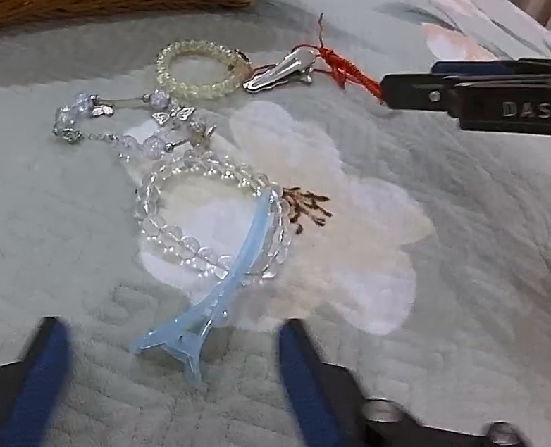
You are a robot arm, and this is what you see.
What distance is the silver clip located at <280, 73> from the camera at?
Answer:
The silver clip located at <280, 73> sits about 243mm away.
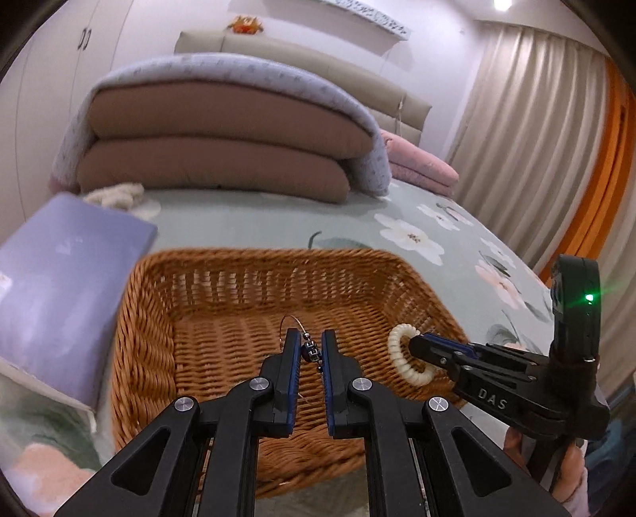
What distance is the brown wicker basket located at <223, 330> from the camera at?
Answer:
The brown wicker basket located at <223, 330> sits about 206mm away.
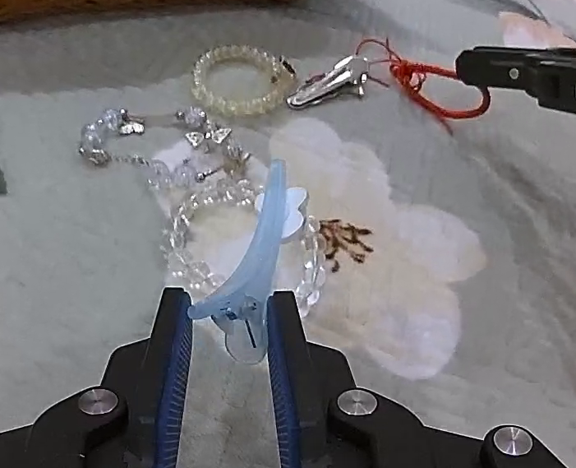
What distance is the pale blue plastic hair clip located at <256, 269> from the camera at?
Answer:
The pale blue plastic hair clip located at <256, 269> sits about 139mm away.
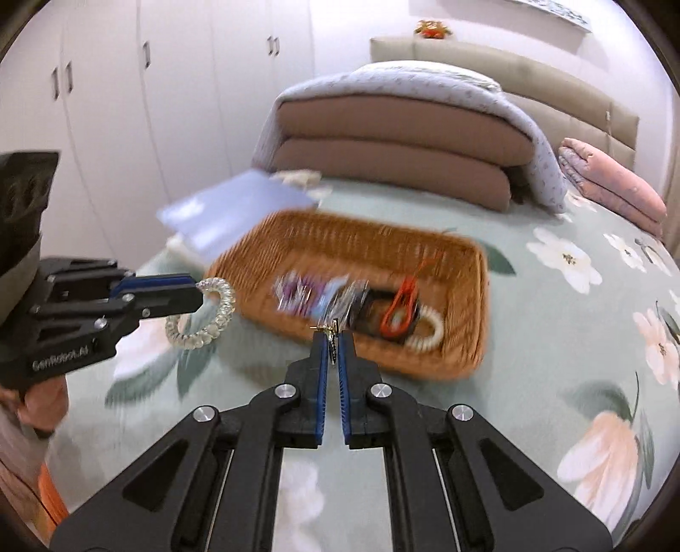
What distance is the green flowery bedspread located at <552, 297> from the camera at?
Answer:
The green flowery bedspread located at <552, 297> sits about 290mm away.
